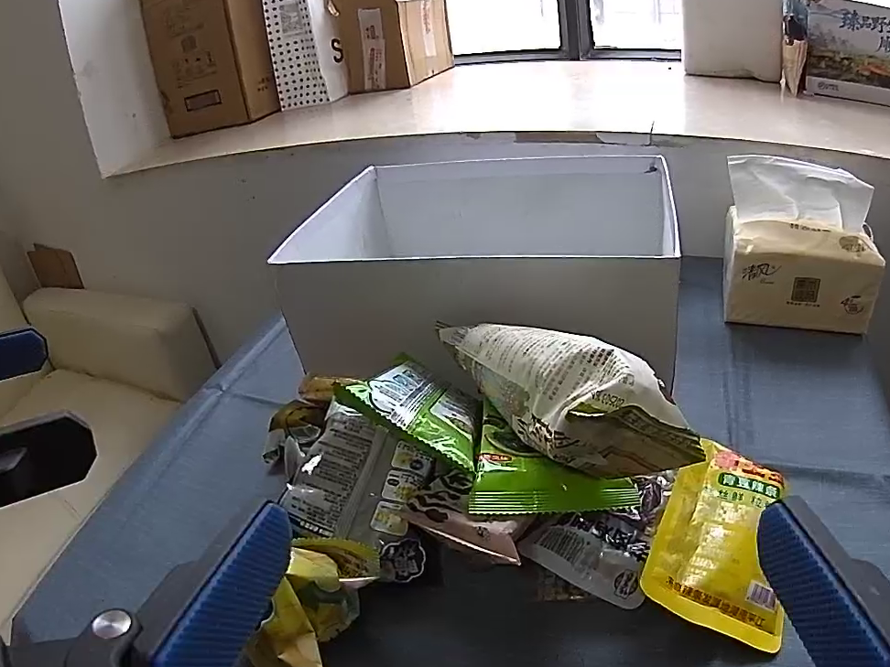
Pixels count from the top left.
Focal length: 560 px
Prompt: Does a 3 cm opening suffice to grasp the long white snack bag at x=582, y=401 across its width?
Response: No.

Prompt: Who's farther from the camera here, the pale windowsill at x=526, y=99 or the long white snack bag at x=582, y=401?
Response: The pale windowsill.

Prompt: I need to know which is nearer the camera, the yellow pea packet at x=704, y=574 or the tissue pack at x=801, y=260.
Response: The yellow pea packet.

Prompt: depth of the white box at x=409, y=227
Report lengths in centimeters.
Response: 57.0 cm.

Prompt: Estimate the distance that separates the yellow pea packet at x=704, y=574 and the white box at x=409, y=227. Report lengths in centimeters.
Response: 44.3 cm.

